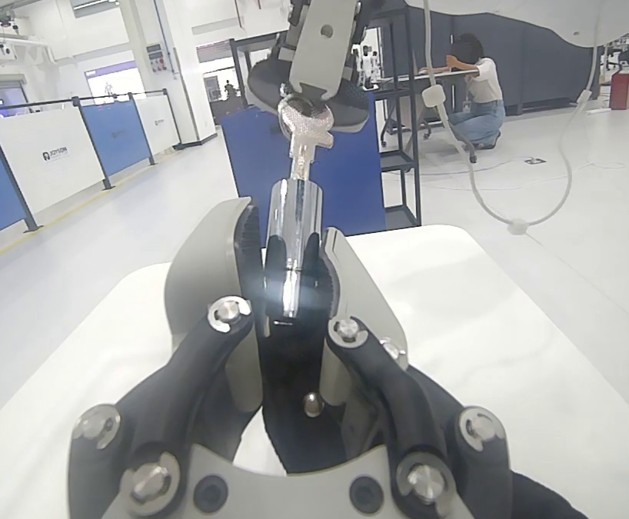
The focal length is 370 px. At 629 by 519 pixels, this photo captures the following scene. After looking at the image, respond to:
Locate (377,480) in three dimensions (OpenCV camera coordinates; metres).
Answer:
(0.011, 0.040, 0.067)

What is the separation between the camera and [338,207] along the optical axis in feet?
3.249

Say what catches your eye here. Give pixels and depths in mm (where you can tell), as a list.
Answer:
- lock (293,218)
- key (305,130): 159 mm

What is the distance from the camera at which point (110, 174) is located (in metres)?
4.079

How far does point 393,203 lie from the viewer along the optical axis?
7.860 ft

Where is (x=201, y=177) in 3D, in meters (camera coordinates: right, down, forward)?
(-1.239, -0.906, 3.947)

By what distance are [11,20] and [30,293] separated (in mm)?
5450

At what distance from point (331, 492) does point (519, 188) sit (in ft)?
8.863

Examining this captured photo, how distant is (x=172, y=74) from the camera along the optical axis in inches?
200.68

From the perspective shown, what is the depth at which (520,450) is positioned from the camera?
0.896 feet

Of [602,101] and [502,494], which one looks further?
[602,101]

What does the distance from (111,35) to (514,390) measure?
7028mm

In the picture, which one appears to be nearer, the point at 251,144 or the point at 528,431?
the point at 528,431

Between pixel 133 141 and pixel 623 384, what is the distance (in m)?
5.160

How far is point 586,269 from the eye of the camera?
150.4cm

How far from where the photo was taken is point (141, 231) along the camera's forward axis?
266.3 cm

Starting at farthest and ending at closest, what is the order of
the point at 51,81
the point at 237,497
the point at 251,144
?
1. the point at 51,81
2. the point at 251,144
3. the point at 237,497

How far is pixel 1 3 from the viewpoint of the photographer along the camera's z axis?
4206 mm
